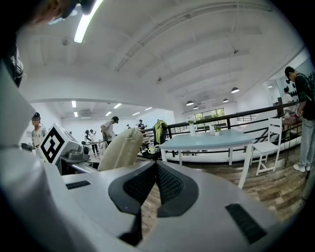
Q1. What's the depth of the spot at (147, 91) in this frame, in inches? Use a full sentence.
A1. In this image, the depth of the spot at (147, 91) is roughly 152.3 inches.

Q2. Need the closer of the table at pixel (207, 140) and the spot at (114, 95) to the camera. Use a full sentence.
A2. Between the spot at (114, 95) and the table at pixel (207, 140), the nearer to the camera turns out to be the table at pixel (207, 140).

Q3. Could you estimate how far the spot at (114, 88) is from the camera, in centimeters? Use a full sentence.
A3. The depth of the spot at (114, 88) is 252.5 centimeters.

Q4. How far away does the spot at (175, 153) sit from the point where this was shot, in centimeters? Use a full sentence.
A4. From the viewpoint of this photo, the spot at (175, 153) is 206.3 centimeters away.

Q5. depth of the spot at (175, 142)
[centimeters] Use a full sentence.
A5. In camera coordinates, the spot at (175, 142) has a depth of 109.1 centimeters.

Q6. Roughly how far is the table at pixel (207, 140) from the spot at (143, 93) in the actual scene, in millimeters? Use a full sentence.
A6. The distance from the table at pixel (207, 140) to the spot at (143, 93) is 3614 millimeters.

